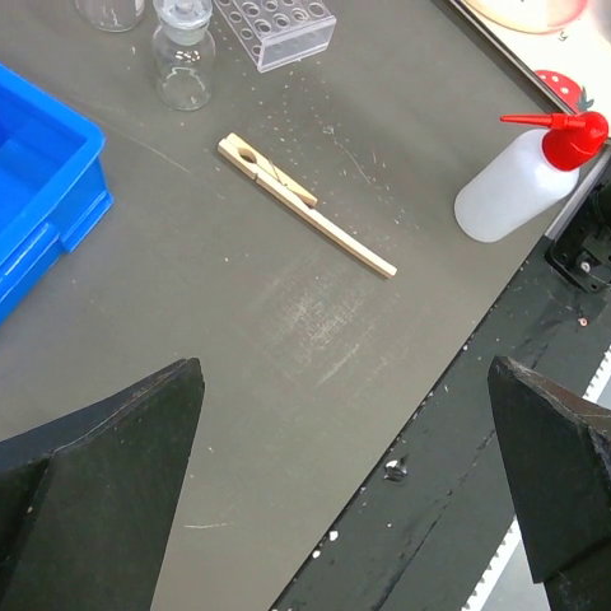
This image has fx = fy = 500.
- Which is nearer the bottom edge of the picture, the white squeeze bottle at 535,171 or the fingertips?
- the fingertips
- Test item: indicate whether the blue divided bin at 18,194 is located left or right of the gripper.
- left
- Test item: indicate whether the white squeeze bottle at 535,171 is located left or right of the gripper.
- right
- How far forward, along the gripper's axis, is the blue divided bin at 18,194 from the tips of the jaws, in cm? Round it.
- roughly 20cm
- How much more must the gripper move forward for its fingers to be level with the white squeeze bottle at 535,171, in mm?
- roughly 234mm
